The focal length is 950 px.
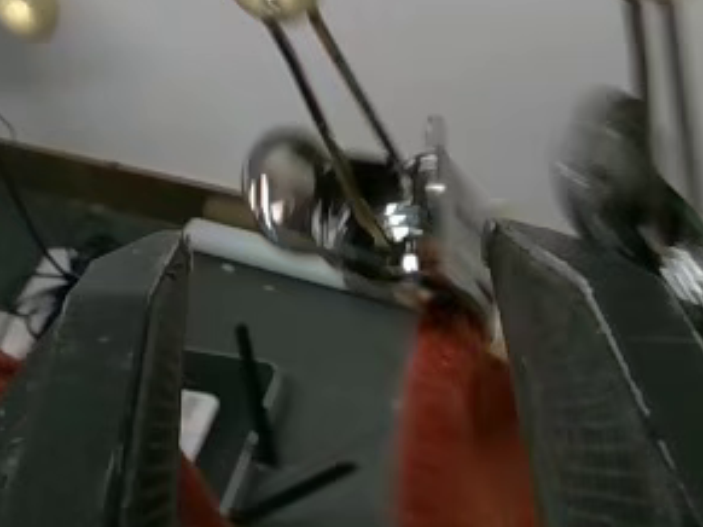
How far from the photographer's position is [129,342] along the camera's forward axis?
0.248 feet

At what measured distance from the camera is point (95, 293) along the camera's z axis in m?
0.081

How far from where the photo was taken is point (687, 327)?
78 mm

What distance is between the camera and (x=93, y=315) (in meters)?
0.078

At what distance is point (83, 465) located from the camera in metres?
0.066

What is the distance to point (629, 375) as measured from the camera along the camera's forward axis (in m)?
0.073

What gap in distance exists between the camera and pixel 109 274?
3.35 inches

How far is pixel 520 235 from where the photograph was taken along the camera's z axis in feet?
0.324
